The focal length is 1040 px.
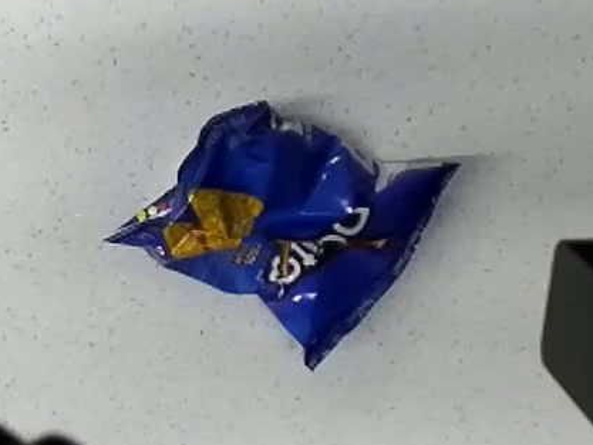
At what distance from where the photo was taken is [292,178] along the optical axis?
1.798ft

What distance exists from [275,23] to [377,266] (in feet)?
0.454

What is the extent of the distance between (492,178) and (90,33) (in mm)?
239

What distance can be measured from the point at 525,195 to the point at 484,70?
0.258ft

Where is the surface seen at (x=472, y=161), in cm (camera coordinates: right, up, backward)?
(9.4, 3.4, -61.1)

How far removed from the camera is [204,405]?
636mm

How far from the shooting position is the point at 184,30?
0.550 m

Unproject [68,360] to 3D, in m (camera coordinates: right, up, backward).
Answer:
(-0.134, -0.082, -0.607)

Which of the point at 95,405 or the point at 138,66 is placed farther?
the point at 95,405

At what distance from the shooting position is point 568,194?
62.9 centimetres

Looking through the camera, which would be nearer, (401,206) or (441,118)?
(401,206)

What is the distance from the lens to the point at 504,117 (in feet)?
1.984

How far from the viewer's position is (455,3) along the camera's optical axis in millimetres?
575

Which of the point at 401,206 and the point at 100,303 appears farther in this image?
the point at 100,303

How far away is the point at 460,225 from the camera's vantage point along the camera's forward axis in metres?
0.624

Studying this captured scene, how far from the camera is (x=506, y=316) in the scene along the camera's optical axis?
0.651 m

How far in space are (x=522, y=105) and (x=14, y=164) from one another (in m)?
0.278

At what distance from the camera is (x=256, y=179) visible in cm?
54.1

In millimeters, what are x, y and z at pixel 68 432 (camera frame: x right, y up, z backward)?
(-137, -129, -625)

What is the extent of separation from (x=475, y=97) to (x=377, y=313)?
0.136 m

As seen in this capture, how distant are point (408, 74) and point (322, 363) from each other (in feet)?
0.585
